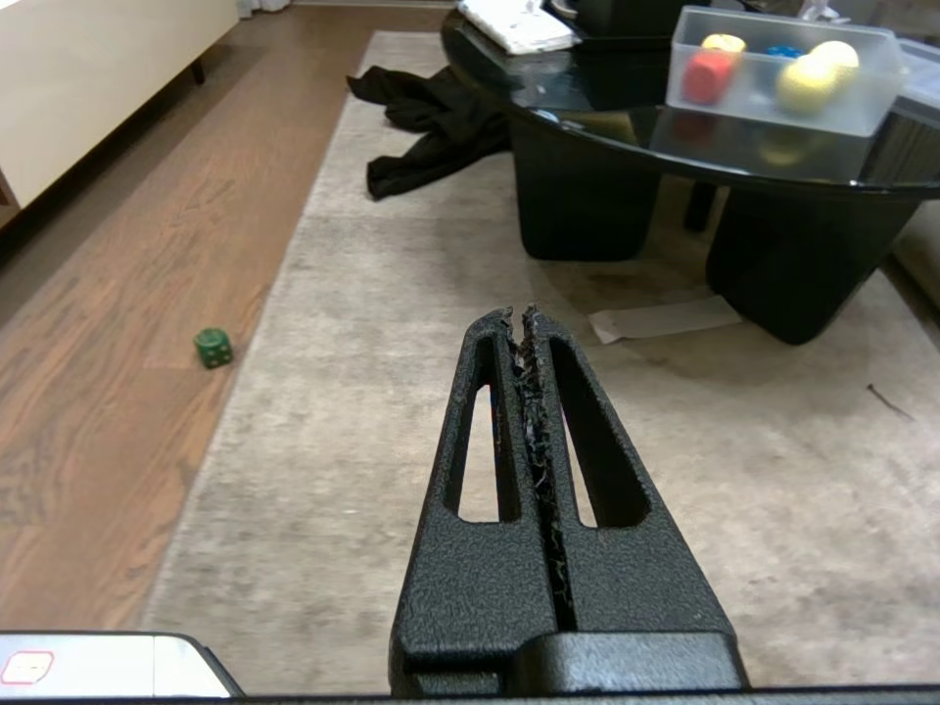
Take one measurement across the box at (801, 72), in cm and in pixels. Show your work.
Actual size ≈ 24.2 cm
Opposite edges: (672, 56), (902, 86)
Size in the image = √((902 - 672)² + (86 - 56)²) = 232 px
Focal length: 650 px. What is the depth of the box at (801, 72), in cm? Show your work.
Depth = focal length · actual size / size in the image = 650 · 24.2 / 232 = 67.8 cm
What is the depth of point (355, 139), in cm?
164.5
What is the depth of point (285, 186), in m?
1.461
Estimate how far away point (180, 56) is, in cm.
167.4
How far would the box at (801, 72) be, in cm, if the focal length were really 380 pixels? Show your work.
Depth = focal length · actual size / size in the image = 380 · 24.2 / 232 = 39.6 cm
